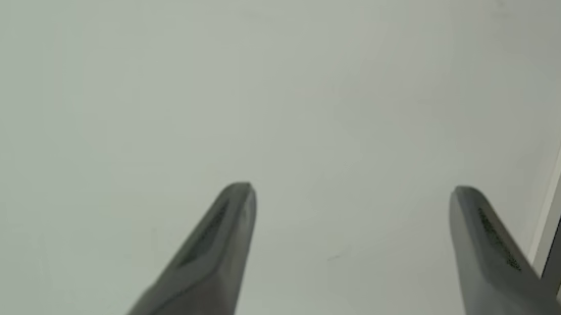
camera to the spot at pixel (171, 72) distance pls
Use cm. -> 58.6 centimetres
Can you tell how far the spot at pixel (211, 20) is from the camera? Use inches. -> 22.1 inches
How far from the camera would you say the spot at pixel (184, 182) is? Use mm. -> 646 millimetres
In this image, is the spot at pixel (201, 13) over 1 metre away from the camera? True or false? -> false
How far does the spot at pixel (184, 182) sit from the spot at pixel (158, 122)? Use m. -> 0.084 metres
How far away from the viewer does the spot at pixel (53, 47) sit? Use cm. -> 57.1 centimetres
